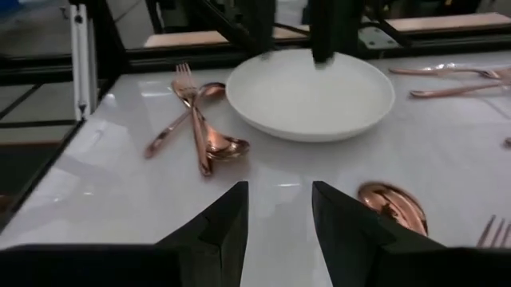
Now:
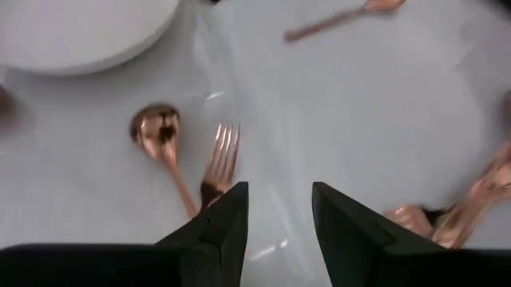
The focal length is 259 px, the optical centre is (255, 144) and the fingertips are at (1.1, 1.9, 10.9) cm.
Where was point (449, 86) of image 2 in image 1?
out of view
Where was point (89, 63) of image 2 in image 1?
[305, 133]
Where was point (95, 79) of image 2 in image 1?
[304, 148]
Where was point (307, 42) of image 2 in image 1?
out of view
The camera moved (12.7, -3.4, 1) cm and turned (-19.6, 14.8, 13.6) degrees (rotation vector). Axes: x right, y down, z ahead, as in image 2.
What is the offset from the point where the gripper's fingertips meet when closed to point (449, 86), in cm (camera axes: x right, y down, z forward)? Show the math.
In image 1: out of view, so can't triangulate
Depth ≈ 24.9 cm
Right of the camera ≈ 18.9 cm
Down from the camera ≈ -5.7 cm
Offset = (right, down, depth) - fingertips = (18.9, -5.7, 24.9) - (1.1, 1.9, 10.9) = (17.8, -7.6, 14.0) cm
Would the fingertips close on that exact spot? no
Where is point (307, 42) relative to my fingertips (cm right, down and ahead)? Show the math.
In image 1: out of view, so can't triangulate
Depth ≈ 27.2 cm
Right of the camera = (x - centre x) * depth / focal length = (307 - 255) * 27.2 / 259 = 5.5 cm
Down from the camera = (y - centre y) * depth / focal length = (42 - 144) * 27.2 / 259 = -10.7 cm
Offset = (right, down, depth) - fingertips = (5.5, -10.7, 27.2) - (1.1, 1.9, 10.9) = (4.4, -12.6, 16.3) cm
Would the fingertips close on that exact spot? no
